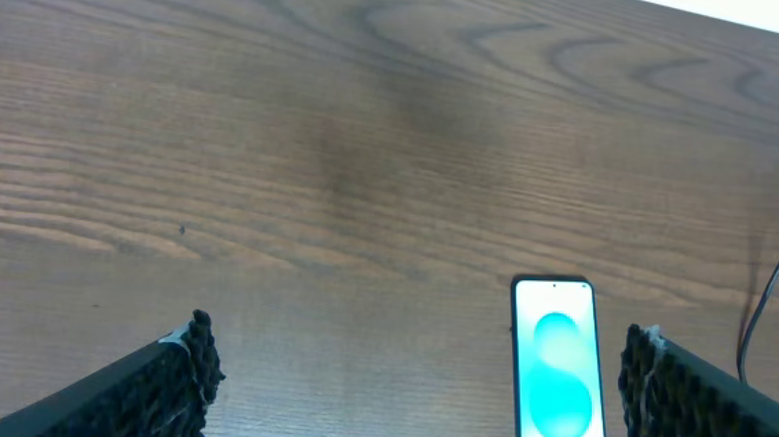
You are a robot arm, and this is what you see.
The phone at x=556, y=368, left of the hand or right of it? right
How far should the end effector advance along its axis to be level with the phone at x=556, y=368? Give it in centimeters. 20.1 centimeters
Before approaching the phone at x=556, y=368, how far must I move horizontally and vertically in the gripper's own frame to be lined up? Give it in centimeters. 11.0 centimeters to the right / 22.0 centimeters down
